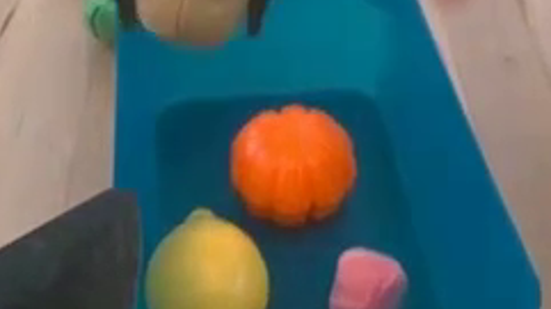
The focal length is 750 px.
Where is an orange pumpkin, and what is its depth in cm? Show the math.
Position in the image: (296, 161)
Opposite edges: (231, 181), (356, 152)
Size in pixels = √((356 − 231)² + (181 − 152)²) = 128 px
Physical size ≈ 5.2 cm
Depth = focal length × physical size / size in pixels = 750 × 5.2 / 128 = 30.5 cm
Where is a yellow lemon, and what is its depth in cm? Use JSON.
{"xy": [206, 282], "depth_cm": 24.9}
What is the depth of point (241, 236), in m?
0.27
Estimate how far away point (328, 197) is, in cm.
29.9
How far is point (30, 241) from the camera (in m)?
0.09
